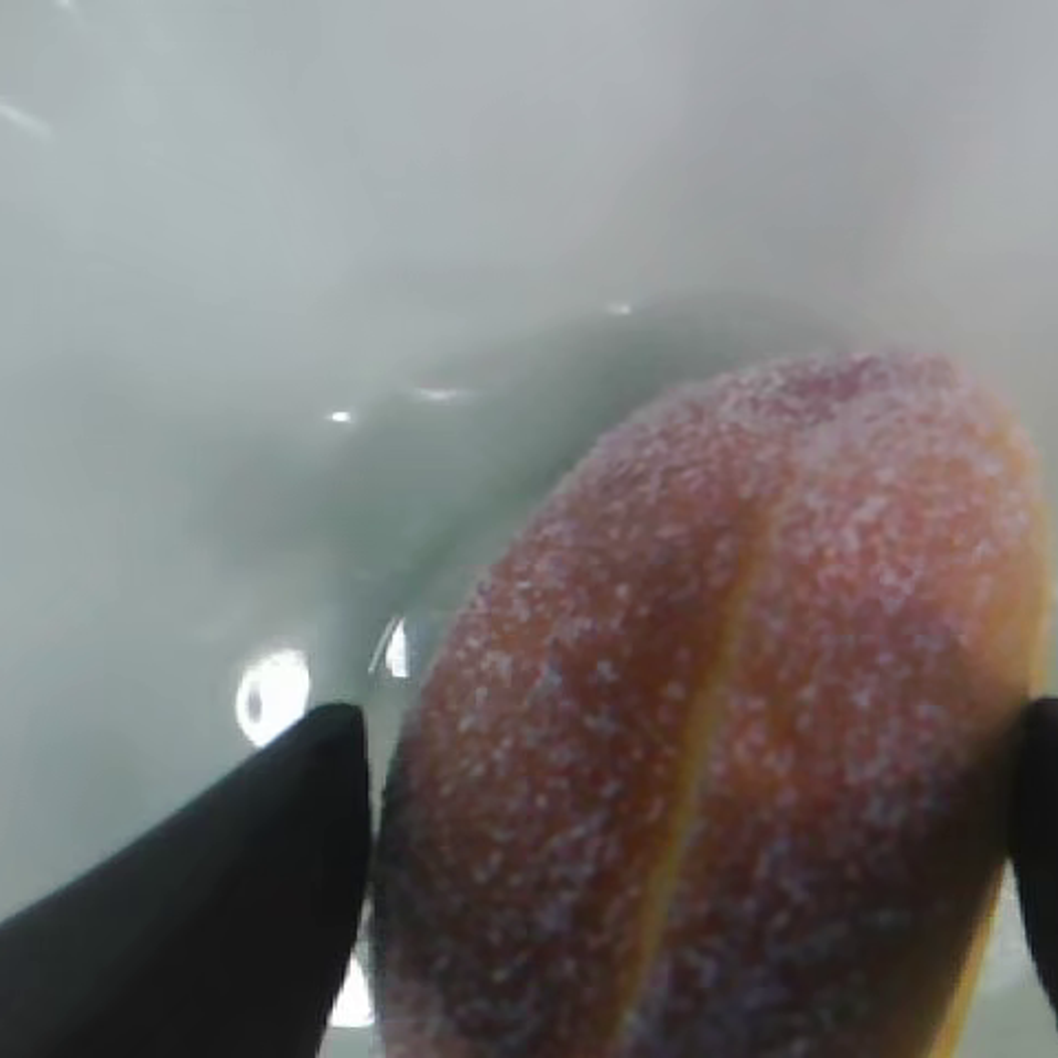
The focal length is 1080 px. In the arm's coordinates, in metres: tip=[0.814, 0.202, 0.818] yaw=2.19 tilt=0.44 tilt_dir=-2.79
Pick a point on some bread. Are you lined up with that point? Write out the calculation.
Bread: at (735, 664)
Where the gripper would land: (690, 778)
Offset right in the picture ~ 0.000 m
Offset up in the picture ~ 0.016 m
Picture right, in the arm's axes = (cos(yaw), sin(yaw)) = (cos(2.19), sin(2.19)) = (-0.580, 0.814)
Picture up, in the arm's axes = (-sin(yaw), cos(yaw)) = (-0.814, -0.580)
Move = offset right * picture right + offset up * picture up = 0.000 * (-0.580, 0.814) + 0.016 * (-0.814, -0.580) = (-0.013, -0.009) m
New position = tip + move = (0.814, 0.202) + (-0.013, -0.009) = (0.801, 0.193) m
Length of the move = sqrt((-0.013)**2 + (-0.009)**2) = 0.016 m
Lined up (within 0.02 m)? 0.016 < 0.02, so yes
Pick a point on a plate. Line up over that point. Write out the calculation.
Plate: at (627, 179)
Where the gripper would land: (690, 778)
Offset right in the picture ~ -0.007 m
Offset up in the picture ~ 0.071 m
Picture right, in the arm's axes = (cos(yaw), sin(yaw)) = (cos(2.19), sin(2.19)) = (-0.580, 0.814)
Picture up, in the arm's axes = (-sin(yaw), cos(yaw)) = (-0.814, -0.580)
Move = offset right * picture right + offset up * picture up = -0.007 * (-0.580, 0.814) + 0.071 * (-0.814, -0.580) = (-0.054, -0.047) m
New position = tip + move = (0.814, 0.202) + (-0.054, -0.047) = (0.760, 0.155) m
Length of the move = sqrt((-0.054)**2 + (-0.047)**2) = 0.072 m
Lined up before moving (within 0.02 m)? 0.072 >= 0.02, so no
